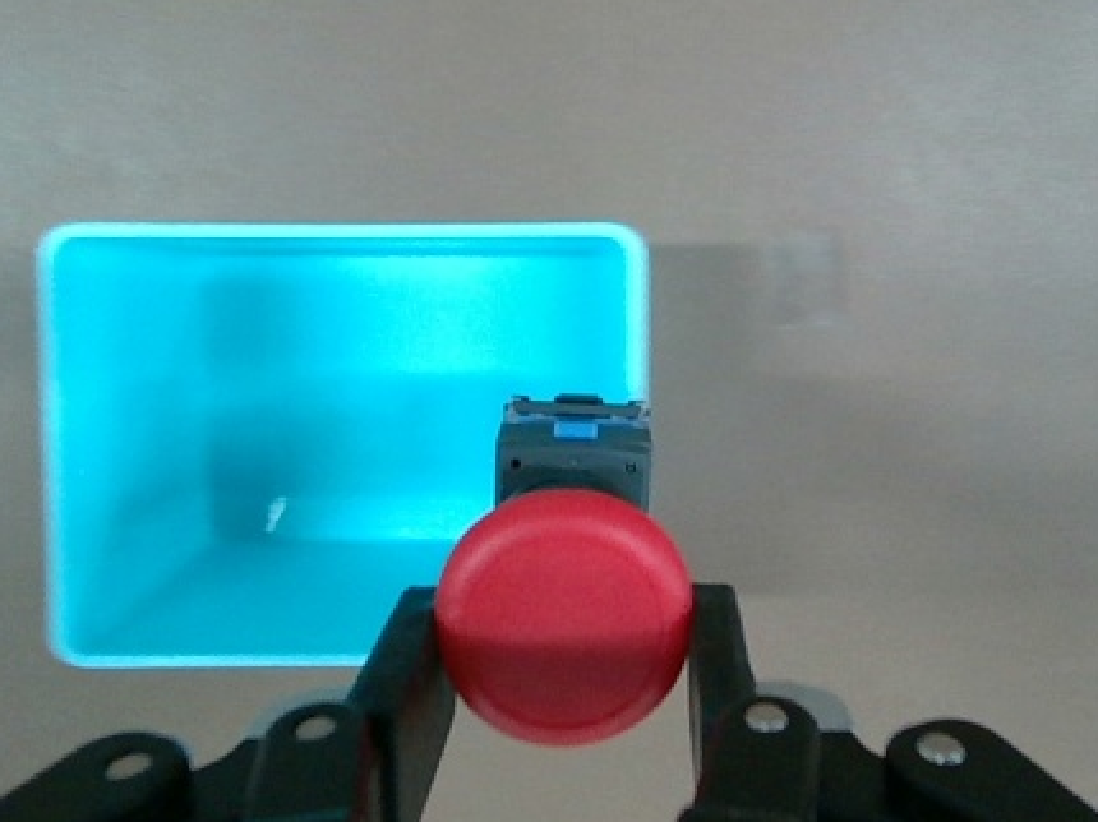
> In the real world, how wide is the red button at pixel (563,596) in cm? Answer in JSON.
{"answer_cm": 3.7}
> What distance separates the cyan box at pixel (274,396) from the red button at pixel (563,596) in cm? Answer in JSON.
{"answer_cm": 19.1}
